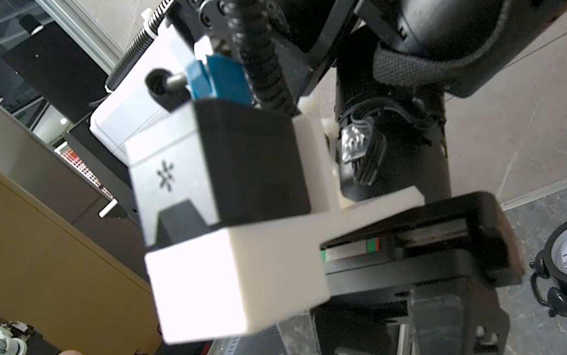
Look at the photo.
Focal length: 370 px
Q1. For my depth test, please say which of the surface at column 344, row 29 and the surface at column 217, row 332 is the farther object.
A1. surface at column 344, row 29

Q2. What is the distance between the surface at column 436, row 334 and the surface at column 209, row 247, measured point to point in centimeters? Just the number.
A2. 8.0

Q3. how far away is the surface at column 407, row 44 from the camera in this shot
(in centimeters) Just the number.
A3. 15.0

